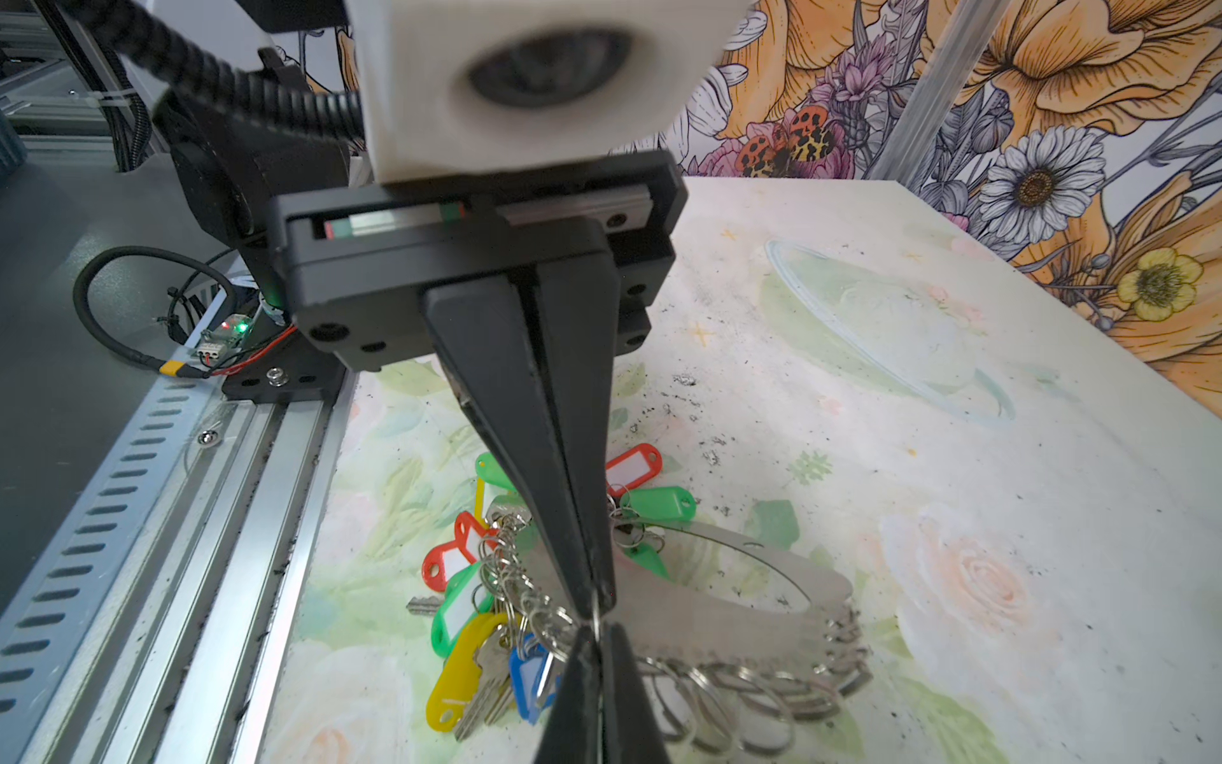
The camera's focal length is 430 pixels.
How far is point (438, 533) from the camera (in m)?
0.24
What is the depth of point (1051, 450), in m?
0.33
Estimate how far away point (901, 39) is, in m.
0.57
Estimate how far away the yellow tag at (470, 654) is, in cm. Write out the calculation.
Real size: about 5.3 cm
Opposite edges: (436, 729), (490, 614)
Size in pixels = sqrt((490 - 436)^2 + (729 - 614)^2) = 127 px
Distance = focal length * real size / size in pixels = 430 * 5.3 / 127 = 17.9 cm
